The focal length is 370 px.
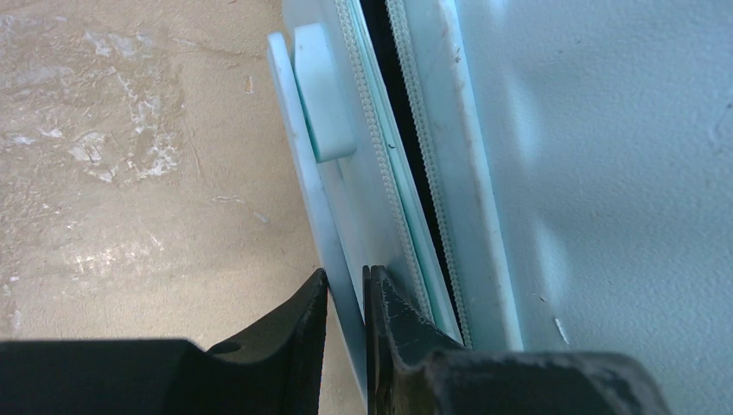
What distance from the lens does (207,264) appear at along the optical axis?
19.9 cm

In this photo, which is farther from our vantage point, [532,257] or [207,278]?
[207,278]

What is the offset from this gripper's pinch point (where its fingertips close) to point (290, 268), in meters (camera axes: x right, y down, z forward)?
(-0.039, 0.009, 0.065)

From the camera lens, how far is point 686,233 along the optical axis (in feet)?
0.174

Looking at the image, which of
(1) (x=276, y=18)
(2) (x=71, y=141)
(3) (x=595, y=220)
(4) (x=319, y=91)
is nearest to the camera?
(3) (x=595, y=220)

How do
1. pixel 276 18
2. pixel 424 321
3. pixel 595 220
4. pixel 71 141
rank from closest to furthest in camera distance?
pixel 595 220, pixel 424 321, pixel 71 141, pixel 276 18

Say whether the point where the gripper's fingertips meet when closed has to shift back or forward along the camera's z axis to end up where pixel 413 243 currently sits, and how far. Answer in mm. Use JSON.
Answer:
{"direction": "back", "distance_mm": 44}

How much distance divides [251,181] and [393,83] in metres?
0.132

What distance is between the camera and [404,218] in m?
0.103

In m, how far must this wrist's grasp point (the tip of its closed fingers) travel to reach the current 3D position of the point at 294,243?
0.075

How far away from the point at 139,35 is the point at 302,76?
5.12 inches

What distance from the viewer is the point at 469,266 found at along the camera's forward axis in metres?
0.093

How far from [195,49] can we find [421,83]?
0.156 meters

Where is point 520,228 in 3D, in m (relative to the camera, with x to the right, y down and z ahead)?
(0.031, 0.004, 0.078)

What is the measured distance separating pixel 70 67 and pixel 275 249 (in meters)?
0.132

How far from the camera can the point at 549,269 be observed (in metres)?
0.074

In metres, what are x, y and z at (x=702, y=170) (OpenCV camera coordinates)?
(0.045, -0.006, 0.050)

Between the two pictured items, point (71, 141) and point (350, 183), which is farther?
point (71, 141)

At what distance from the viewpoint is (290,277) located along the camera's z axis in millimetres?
214

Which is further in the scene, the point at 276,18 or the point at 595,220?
the point at 276,18

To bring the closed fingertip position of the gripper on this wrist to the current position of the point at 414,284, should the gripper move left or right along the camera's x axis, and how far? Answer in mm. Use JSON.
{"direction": "right", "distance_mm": 20}

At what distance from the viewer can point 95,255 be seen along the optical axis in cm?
18.2

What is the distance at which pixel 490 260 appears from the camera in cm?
8.6

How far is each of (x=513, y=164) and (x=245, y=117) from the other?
0.543ft

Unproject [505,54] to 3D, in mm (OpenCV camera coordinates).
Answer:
(26, -30, 72)

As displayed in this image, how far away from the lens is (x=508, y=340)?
0.287 feet

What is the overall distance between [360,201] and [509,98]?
62 mm
